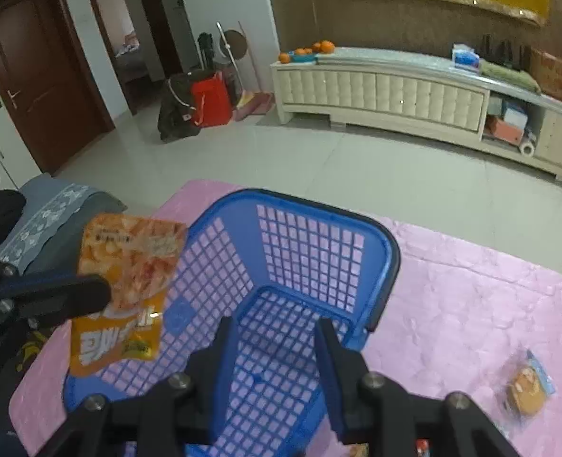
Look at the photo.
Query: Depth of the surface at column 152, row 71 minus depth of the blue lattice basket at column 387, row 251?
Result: Roughly 115.2 inches
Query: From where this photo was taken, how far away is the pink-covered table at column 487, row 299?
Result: Roughly 11.1 inches
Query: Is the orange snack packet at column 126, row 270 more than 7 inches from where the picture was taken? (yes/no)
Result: No
